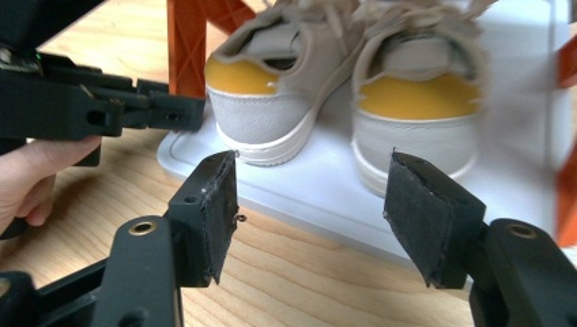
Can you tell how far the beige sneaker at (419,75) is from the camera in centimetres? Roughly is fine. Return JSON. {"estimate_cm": 12}
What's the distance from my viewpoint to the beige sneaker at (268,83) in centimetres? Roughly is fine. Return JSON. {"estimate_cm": 15}
